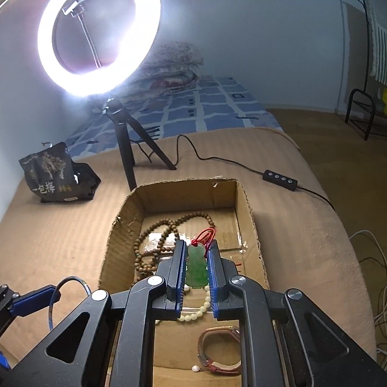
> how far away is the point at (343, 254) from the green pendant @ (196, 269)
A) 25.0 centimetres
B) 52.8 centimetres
A
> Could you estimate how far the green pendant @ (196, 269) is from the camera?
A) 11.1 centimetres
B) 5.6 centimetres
A
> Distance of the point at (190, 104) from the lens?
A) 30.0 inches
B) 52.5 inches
A
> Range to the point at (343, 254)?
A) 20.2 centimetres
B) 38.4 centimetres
A
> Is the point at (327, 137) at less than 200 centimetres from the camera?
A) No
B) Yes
B
